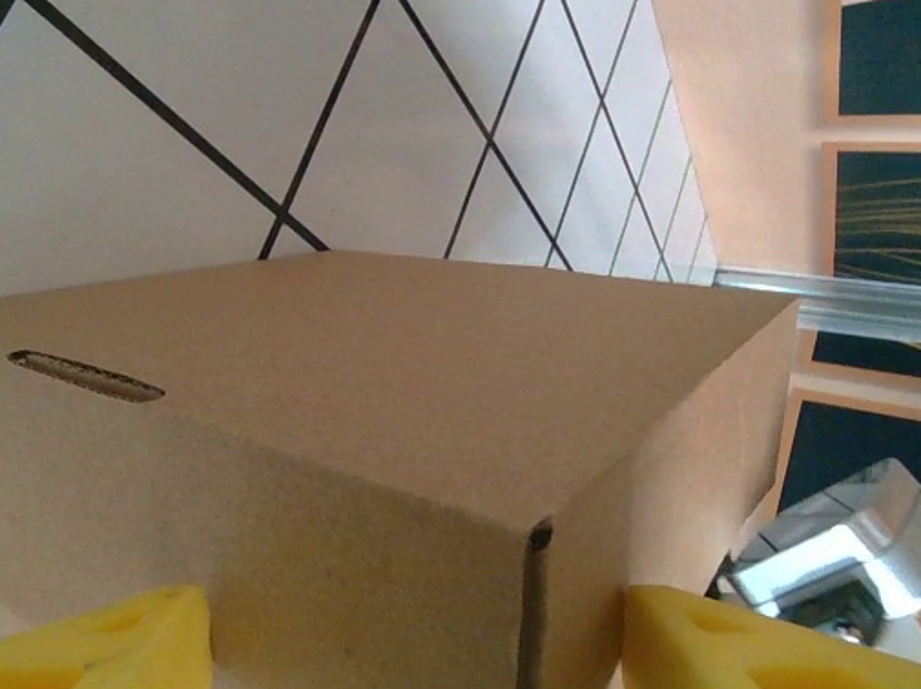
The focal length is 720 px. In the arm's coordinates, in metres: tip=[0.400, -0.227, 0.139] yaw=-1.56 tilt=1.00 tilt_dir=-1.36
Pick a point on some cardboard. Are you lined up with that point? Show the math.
Cardboard: pixel (413, 465)
Spot straight below the gripper: (410, 618)
Gap right in the picture ~ -0.008 m
Gap up in the picture ~ 0.026 m
Picture right, in the arm's axes = (cos(yaw), sin(yaw)) = (cos(-1.56), sin(-1.56)) = (0.011, -1.000)
Picture up, in the arm's axes = (-sin(yaw), cos(yaw)) = (1.000, 0.011)
Move = gap right * picture right + gap up * picture up = -0.008 * (0.011, -1.000) + 0.026 * (1.000, 0.011) = (0.026, 0.008) m
Goal = tip + move = (0.400, -0.227) + (0.026, 0.008) = (0.426, -0.219) m
Length of the move = sqrt(0.026**2 + 0.008**2) = 0.027 m
Lined up (within 0.02 m)? 0.027 >= 0.02, so no
